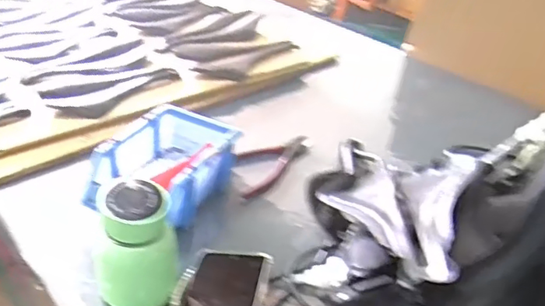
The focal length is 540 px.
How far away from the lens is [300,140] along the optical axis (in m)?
0.803

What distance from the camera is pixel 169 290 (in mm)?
523

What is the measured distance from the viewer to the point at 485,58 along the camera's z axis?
1.163 m

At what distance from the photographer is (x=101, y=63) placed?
92.9 cm

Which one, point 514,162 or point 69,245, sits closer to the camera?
point 69,245

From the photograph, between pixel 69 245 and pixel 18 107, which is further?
pixel 18 107

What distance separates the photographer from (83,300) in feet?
2.076

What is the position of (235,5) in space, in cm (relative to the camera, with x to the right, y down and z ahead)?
(-8.9, -32.3, 123.4)

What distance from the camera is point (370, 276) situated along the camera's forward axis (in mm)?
520

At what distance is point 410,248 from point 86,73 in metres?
0.618

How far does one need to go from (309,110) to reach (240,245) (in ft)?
1.117

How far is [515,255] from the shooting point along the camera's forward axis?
47.1cm

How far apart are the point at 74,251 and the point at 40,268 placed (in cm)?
4.7

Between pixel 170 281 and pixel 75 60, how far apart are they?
1.844 ft

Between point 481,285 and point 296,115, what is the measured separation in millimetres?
500

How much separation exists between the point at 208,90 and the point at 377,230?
1.396ft

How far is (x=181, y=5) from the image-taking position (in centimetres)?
120.4

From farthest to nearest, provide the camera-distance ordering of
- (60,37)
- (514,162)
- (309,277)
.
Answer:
(60,37) → (514,162) → (309,277)

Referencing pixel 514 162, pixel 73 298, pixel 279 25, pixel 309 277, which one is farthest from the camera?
pixel 279 25

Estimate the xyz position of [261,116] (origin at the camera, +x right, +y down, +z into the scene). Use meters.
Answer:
(-0.022, -0.060, 0.911)

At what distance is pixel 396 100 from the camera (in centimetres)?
116.7

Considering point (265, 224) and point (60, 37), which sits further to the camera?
point (60, 37)

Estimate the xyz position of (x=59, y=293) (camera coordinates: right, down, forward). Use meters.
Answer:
(-0.265, 0.176, 0.625)
